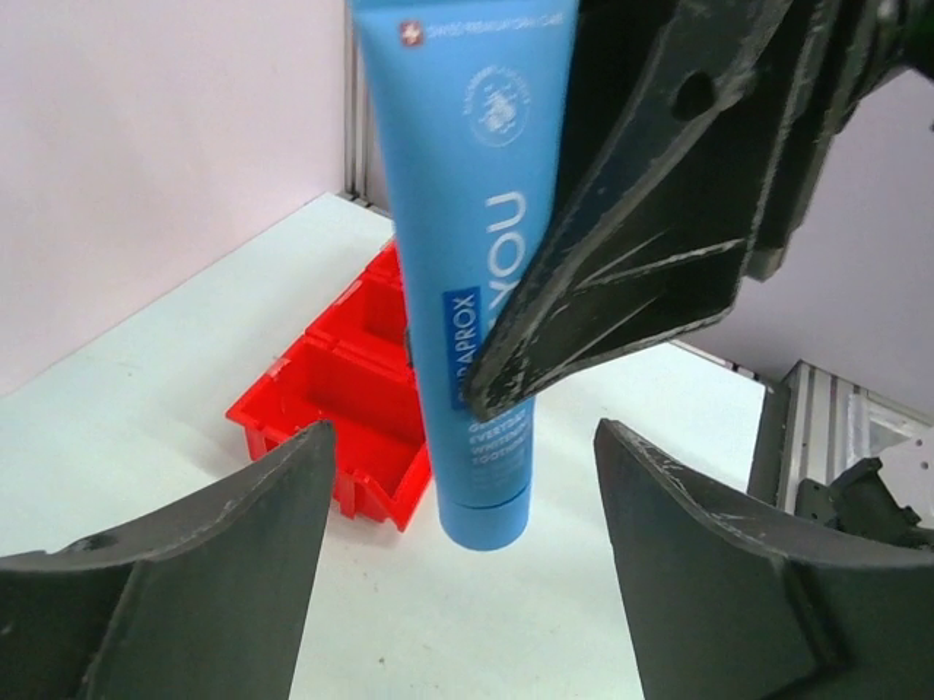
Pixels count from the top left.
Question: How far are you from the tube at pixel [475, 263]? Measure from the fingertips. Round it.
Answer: About 5 cm.

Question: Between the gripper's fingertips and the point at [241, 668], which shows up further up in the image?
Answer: The gripper's fingertips.

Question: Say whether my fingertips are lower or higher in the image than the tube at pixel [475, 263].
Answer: Lower.

